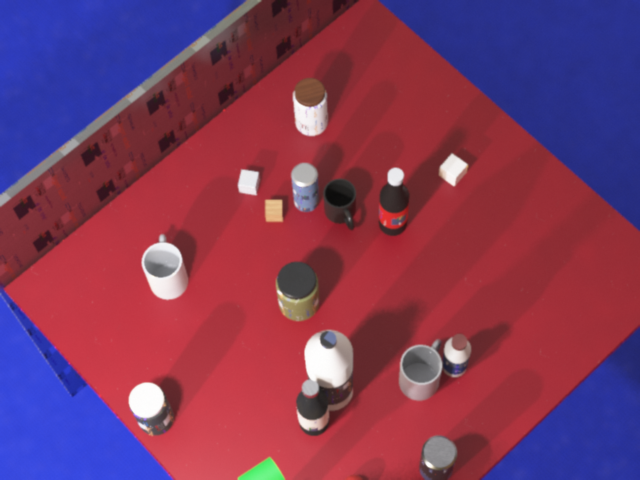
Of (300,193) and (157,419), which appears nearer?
(157,419)

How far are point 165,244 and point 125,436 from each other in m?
0.93

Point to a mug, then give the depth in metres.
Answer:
[165, 270], 2.774 metres

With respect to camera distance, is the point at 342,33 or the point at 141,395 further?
the point at 342,33

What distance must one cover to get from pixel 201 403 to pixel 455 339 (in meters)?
0.53

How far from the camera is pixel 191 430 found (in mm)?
2642

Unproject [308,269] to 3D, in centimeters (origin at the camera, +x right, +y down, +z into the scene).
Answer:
(-2.3, 5.8, 262.8)

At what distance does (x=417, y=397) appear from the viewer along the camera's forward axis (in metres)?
2.64

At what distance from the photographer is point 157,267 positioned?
109.04 inches

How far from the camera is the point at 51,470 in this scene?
341.2cm

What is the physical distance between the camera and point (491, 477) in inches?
132.88

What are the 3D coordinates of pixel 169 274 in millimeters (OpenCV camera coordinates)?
(-313, 72, 2770)

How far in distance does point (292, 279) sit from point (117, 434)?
104.0cm

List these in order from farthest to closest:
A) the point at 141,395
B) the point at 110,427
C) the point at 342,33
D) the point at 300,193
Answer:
1. the point at 110,427
2. the point at 342,33
3. the point at 300,193
4. the point at 141,395

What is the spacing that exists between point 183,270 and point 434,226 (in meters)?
0.54

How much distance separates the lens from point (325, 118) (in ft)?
9.37

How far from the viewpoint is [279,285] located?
2.62 metres

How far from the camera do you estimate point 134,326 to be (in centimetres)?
273.1
